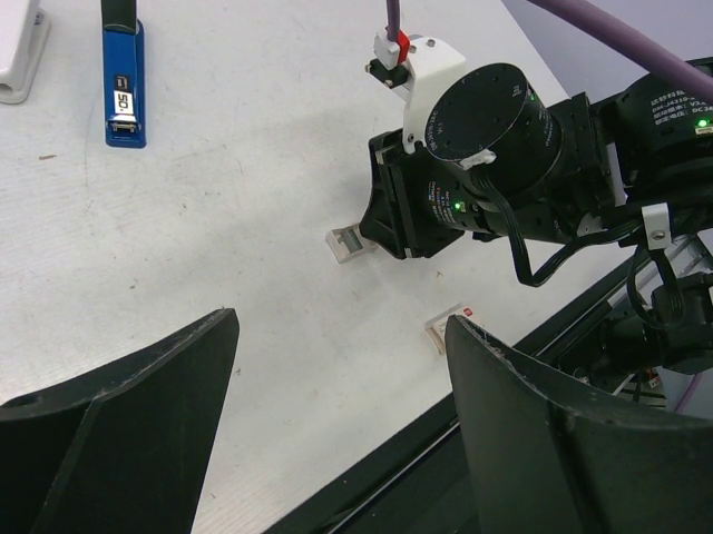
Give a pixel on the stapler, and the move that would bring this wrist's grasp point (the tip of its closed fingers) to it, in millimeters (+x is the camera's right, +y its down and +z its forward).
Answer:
[124,83], offset (-188, -175, 214)

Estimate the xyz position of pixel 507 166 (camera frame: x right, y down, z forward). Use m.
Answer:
(0.075, -0.052, 0.215)

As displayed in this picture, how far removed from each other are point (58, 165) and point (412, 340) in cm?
34.7

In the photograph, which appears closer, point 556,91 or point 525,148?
point 525,148

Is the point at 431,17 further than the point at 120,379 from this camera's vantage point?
Yes

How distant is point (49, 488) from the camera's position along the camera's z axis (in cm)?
6.2

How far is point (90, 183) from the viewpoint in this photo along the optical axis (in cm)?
36.3

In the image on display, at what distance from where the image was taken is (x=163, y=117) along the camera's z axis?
16.16 inches

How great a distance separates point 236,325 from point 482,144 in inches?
5.43

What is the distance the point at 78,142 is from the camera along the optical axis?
14.61 inches

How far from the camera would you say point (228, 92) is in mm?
449

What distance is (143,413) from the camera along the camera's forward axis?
86mm

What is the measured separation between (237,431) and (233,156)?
0.252 meters

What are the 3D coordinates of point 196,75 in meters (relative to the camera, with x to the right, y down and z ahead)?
(-0.160, -0.200, 0.441)

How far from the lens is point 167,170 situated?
0.393 meters

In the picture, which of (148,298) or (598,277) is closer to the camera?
(148,298)

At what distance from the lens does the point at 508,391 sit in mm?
87

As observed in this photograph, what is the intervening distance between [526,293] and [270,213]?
30.6 centimetres
